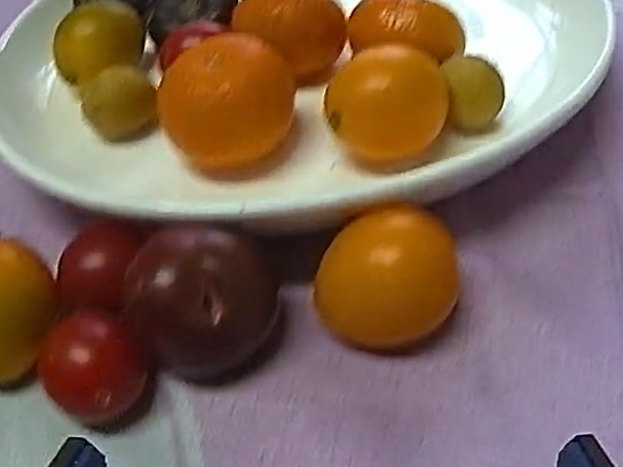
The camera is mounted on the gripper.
Q: how wide would u say the orange tomato at pixel (389, 99) is
A: Approximately 1.5 in
Q: Which is nearer to the camera, would you say: the white plate or the orange tomato at pixel (389, 99)?
A: The orange tomato
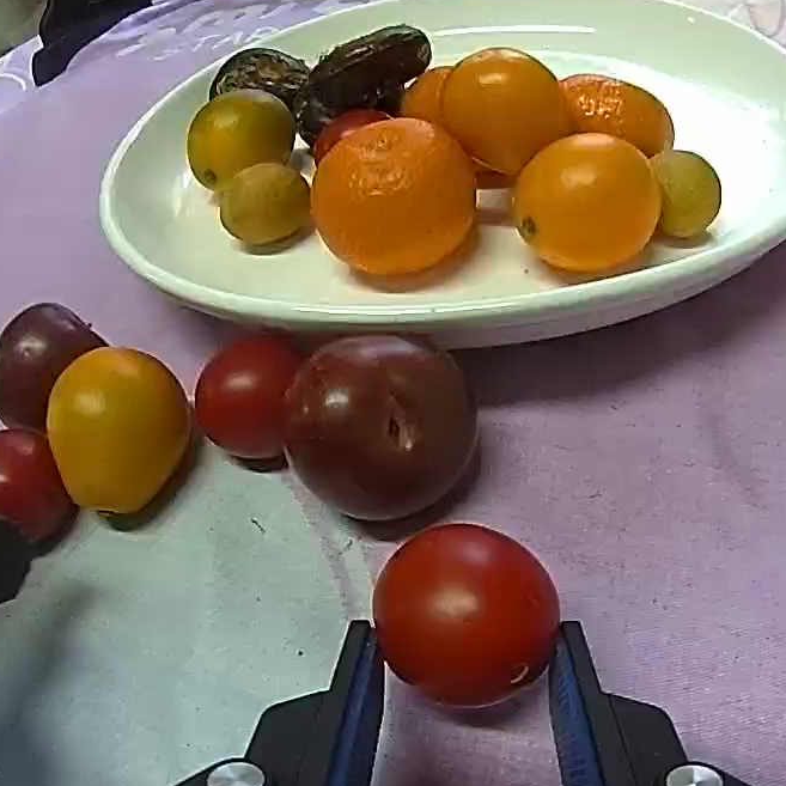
Q: how wide would u say the red tomato at pixel (465, 611) is
A: Approximately 1.2 in
Q: Which is nearer to the camera, would you say: the red tomato at pixel (465, 611) or the orange fruit at pixel (393, 201)?
A: The red tomato
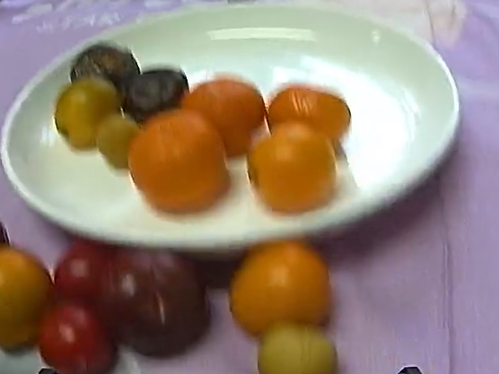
Q: how wide would u say the orange at pixel (176, 155) is
A: Approximately 1.8 in
Q: Which is nearer to the camera, would you say: the orange at pixel (176, 155) or the white oval plate at pixel (400, 91)?
A: The orange
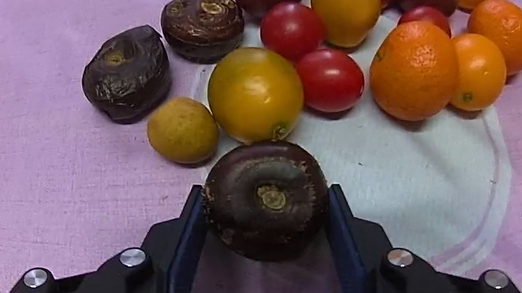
Q: how wide would u say the dark brown round fruit at pixel (265, 193) is
A: Approximately 1.6 in
Q: Which is nearer to the camera, would you say: the dark brown round fruit at pixel (265, 193) or the purple printed cloth?
A: The dark brown round fruit
